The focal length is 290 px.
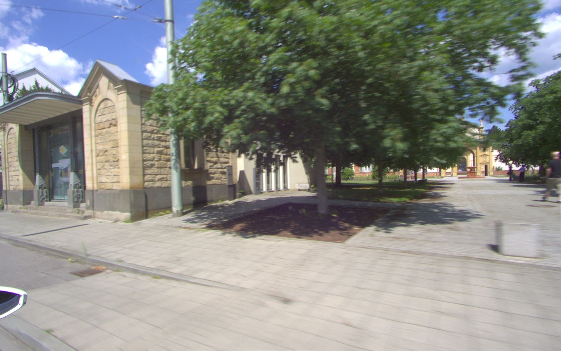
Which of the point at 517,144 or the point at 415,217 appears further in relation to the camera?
the point at 517,144

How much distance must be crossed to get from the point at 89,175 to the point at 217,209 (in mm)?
4903

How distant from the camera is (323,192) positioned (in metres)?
8.43

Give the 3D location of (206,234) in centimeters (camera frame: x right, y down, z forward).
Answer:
(-188, 130, 728)

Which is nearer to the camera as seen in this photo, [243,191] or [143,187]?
[143,187]

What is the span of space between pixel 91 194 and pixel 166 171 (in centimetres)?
291

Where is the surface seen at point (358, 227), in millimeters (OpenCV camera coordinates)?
(2011, 1166, 7425)

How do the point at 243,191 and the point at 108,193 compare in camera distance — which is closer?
the point at 108,193

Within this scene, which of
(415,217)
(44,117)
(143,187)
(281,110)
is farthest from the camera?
(44,117)

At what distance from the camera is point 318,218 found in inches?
317

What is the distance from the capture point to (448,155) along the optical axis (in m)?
6.46

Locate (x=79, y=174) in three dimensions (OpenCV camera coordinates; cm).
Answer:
(-834, -26, 1186)

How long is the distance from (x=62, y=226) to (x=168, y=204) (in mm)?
3301

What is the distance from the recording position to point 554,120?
17902 mm

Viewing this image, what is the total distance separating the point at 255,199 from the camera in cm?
1395

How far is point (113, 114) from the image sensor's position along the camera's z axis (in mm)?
10026

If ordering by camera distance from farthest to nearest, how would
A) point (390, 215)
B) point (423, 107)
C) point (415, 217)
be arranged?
point (390, 215), point (415, 217), point (423, 107)

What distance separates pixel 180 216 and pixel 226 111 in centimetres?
529

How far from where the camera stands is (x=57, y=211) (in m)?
12.2

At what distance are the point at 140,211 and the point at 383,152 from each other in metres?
7.94

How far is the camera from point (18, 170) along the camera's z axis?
48.5 ft

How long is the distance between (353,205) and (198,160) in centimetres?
674

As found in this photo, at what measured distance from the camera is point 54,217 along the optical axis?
11.5 meters
